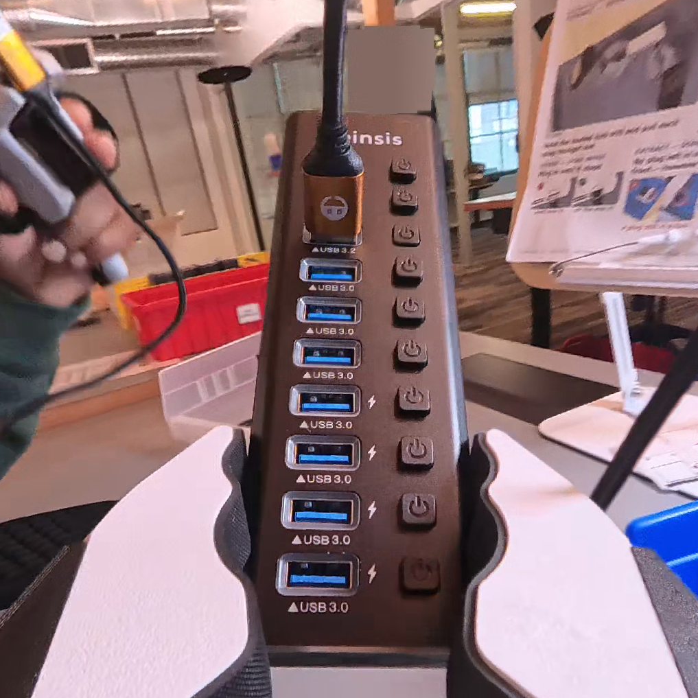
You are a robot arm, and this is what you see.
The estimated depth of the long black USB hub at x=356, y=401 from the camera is 0.13 metres.
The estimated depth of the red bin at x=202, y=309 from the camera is 1.03 metres.
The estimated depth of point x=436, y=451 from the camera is 0.12 metres.
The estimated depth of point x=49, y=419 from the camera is 0.84 metres.
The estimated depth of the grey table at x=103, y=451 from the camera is 0.70 metres.
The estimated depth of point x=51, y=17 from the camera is 5.56 metres.
